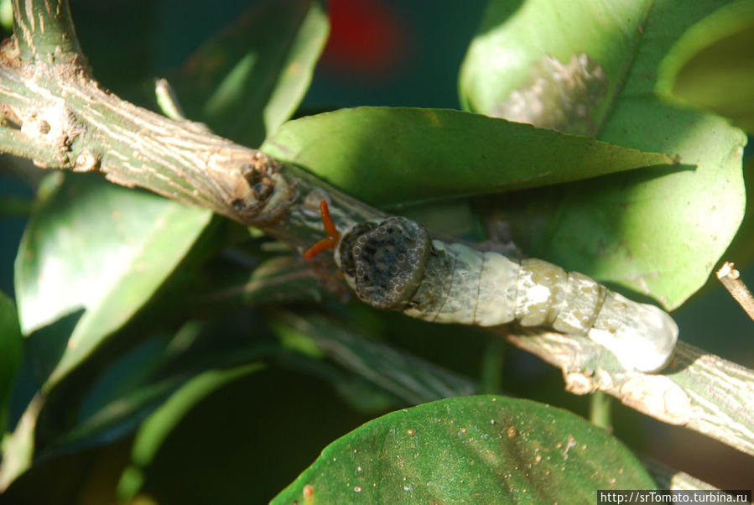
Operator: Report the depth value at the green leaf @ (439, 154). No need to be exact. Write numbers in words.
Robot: Twelve centimetres
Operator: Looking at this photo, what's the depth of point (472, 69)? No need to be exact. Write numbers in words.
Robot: Thirteen centimetres
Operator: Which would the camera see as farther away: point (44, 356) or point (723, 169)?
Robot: Point (44, 356)
